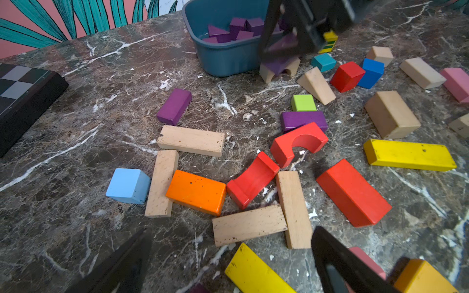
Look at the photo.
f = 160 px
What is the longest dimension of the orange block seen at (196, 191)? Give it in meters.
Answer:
Probably 0.061 m.
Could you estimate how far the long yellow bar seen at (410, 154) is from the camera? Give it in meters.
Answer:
The depth is 0.205 m.
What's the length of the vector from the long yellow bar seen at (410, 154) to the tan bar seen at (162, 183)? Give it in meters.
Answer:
Close to 0.306 m.
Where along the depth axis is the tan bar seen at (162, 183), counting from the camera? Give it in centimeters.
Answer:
Looks like 19.4 cm.
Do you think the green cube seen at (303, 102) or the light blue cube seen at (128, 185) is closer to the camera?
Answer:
The light blue cube, it seems.
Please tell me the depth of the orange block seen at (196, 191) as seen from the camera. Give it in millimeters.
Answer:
173 mm or so.
